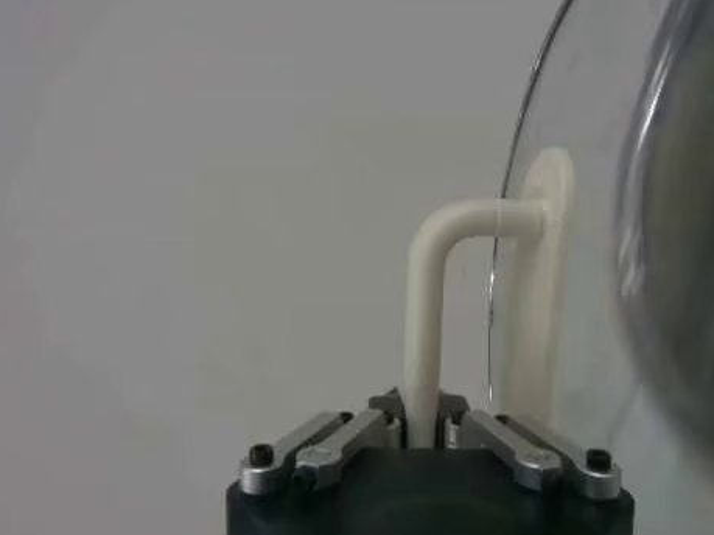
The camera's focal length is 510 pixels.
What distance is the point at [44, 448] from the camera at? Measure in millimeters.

625 millimeters

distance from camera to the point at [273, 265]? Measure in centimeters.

55.1 centimeters

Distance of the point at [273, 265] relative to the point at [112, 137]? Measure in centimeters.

20.3 centimeters

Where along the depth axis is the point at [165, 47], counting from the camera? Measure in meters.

0.508 meters

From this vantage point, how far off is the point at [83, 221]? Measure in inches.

21.9 inches

